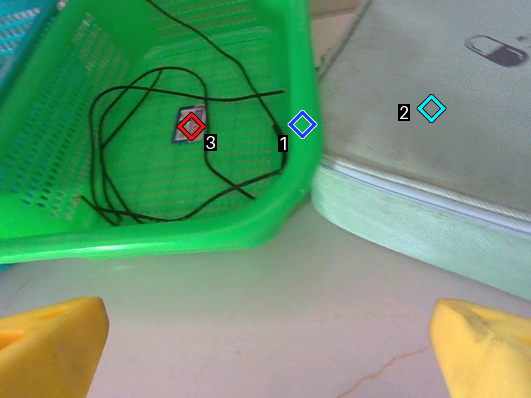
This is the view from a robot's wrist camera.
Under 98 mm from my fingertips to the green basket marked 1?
Nope
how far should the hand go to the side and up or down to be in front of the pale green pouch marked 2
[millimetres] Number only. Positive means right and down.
[97, -34]
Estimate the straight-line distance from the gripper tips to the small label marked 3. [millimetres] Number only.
287
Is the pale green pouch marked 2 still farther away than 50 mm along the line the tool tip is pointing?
Yep
